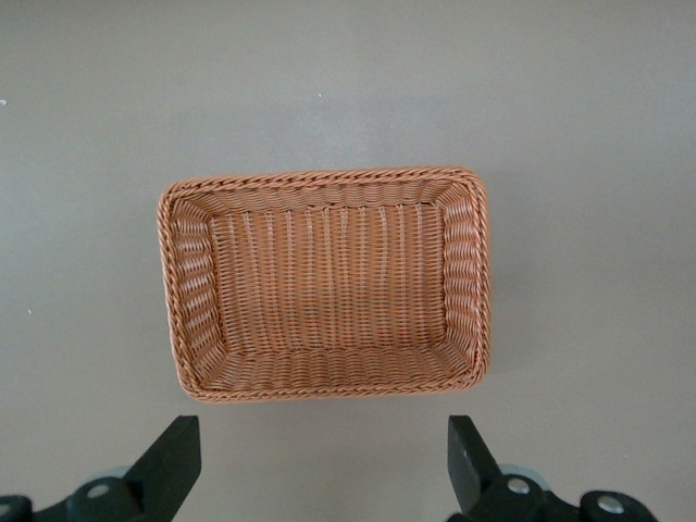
Input: Before the grasp: does the brown basket fit within a 9 inches grip aperture? Return a boolean.
Output: False
Input: How far is the brown basket from where the picture was taken in inches? Answer in a sentence.
Output: It's about 19.8 inches away.
